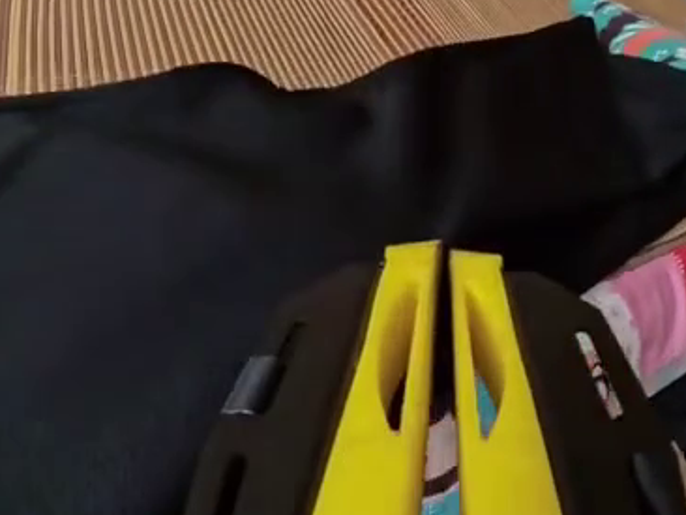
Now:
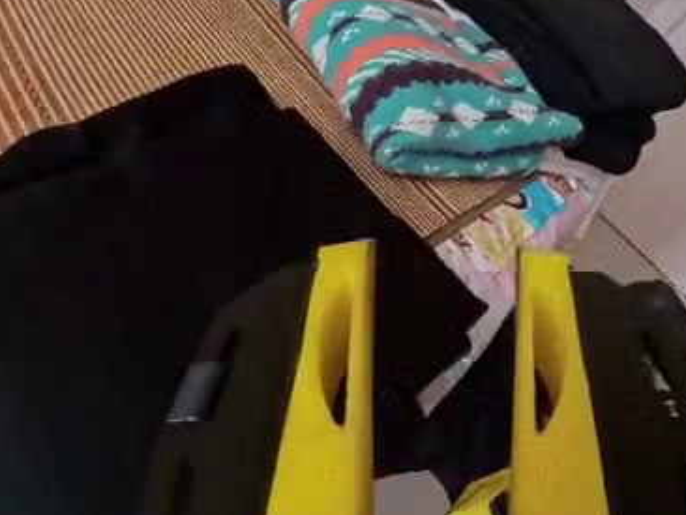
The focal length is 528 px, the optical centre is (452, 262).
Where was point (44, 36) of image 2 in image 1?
[439, 16]
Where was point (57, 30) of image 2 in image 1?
[447, 14]
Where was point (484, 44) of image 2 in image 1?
out of view
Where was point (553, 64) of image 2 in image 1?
out of view
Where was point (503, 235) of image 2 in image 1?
out of view
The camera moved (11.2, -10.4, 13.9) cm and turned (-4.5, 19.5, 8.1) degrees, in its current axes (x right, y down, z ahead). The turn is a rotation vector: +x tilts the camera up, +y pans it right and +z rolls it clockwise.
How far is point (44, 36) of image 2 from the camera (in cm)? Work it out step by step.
Match in image 1: (439, 16)
Lens distortion: too large to triangulate
Depth by eye ≈ 34.3 cm
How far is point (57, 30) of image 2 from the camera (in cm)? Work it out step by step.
Match in image 1: (447, 14)
Lens distortion: too large to triangulate
Depth by eye ≈ 35.5 cm
